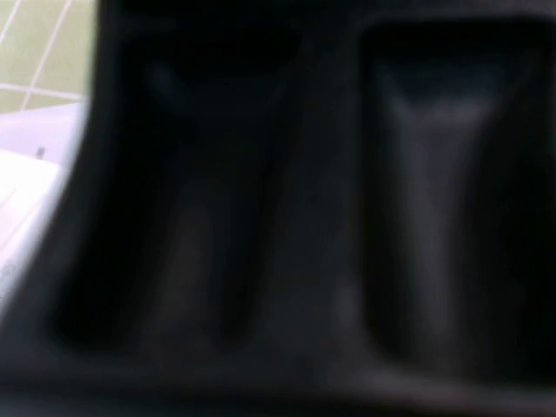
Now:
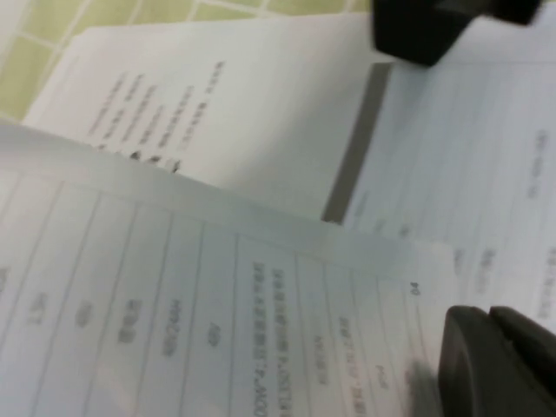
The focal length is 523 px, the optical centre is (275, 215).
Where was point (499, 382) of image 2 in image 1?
on the gripper
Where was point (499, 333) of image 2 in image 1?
on the gripper
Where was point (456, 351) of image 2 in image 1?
on the gripper
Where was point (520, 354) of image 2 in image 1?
on the gripper
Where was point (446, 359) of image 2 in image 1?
on the gripper
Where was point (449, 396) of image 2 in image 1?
on the gripper
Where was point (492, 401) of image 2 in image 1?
on the gripper
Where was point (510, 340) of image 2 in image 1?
on the gripper
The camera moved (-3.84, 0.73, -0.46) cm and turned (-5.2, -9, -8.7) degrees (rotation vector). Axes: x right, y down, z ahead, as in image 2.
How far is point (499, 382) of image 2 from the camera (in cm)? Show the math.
In image 1: it moves with the camera, so can't triangulate
Estimated depth ≈ 8.1 cm
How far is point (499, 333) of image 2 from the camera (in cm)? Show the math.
In image 1: it moves with the camera, so can't triangulate
Estimated depth ≈ 9.7 cm
